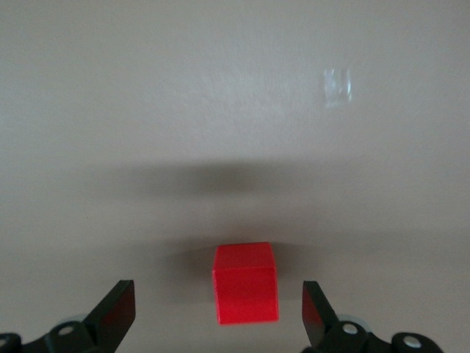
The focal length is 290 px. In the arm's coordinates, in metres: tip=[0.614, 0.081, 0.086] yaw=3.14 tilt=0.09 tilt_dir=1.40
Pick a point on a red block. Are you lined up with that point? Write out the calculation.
Red block: at (244, 271)
Going straight down, the gripper lands at: (227, 229)
Error right in the picture ≈ 0.014 m
Error up in the picture ≈ -0.017 m
Picture right, in the arm's axes = (cos(yaw), sin(yaw)) = (cos(3.14), sin(3.14)) = (-1.000, 0.002)
Picture up, in the arm's axes = (-sin(yaw), cos(yaw)) = (-0.002, -1.000)
Move = error right * picture right + error up * picture up = 0.014 * (-1.000, 0.002) + (-0.017) * (-0.002, -1.000) = (-0.014, 0.017) m
New position = tip + move = (0.614, 0.081) + (-0.014, 0.017) = (0.600, 0.098) m
Distance to move = sqrt((-0.014)^2 + 0.017^2) = 0.022 m
Lined up (within 0.02 m)? 0.022 >= 0.02, so no
